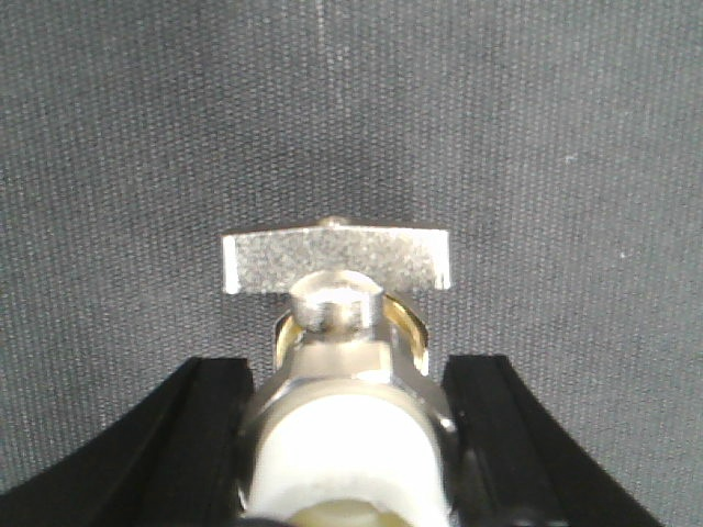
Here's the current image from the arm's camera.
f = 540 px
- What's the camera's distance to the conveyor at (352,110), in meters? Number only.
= 0.147
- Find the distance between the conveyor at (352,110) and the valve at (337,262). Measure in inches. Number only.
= 2.1
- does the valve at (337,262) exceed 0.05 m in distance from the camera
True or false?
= true
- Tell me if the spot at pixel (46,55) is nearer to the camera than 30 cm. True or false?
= true
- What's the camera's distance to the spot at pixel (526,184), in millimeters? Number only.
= 155
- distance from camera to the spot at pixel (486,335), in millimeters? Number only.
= 164
